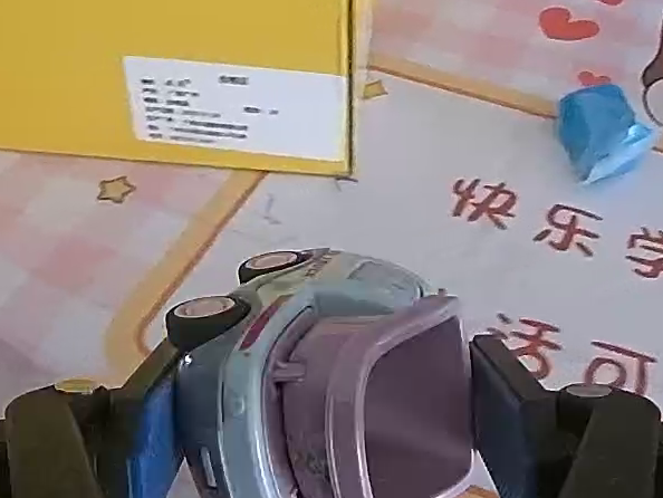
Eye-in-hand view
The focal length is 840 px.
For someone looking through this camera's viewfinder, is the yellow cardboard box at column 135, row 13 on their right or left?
Left
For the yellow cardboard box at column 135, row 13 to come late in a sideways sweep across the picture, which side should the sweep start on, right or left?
Right
